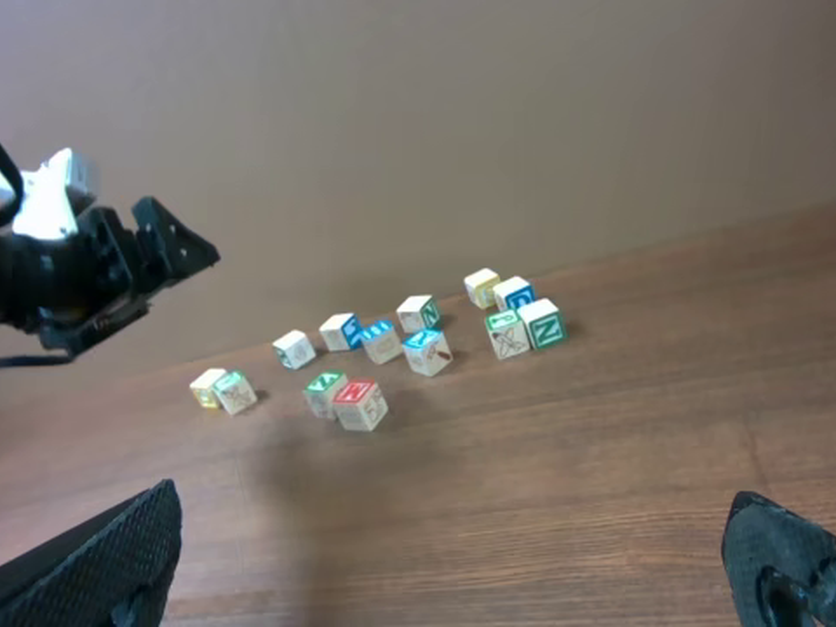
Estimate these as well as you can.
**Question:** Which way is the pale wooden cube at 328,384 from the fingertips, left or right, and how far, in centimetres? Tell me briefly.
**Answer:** Best guess: 11.1 cm to the left.

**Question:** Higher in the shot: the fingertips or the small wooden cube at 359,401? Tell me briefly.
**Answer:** In the shot, the small wooden cube at 359,401 appears higher than the fingertips.

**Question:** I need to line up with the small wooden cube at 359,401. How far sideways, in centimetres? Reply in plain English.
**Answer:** 7.7 cm to the left to line up with the small wooden cube at 359,401.

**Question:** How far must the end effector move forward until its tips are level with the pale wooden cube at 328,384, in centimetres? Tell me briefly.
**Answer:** Close to 35.2 cm.

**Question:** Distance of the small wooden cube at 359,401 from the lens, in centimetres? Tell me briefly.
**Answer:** Roughly 45.4 cm.

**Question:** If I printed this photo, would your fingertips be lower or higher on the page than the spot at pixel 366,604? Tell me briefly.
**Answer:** In the photo, the fingertips appear higher than the spot at pixel 366,604.

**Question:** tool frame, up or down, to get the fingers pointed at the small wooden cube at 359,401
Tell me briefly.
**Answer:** Go down.

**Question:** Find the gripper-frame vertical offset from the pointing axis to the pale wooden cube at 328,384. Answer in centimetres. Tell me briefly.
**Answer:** It's 19.2 cm down.

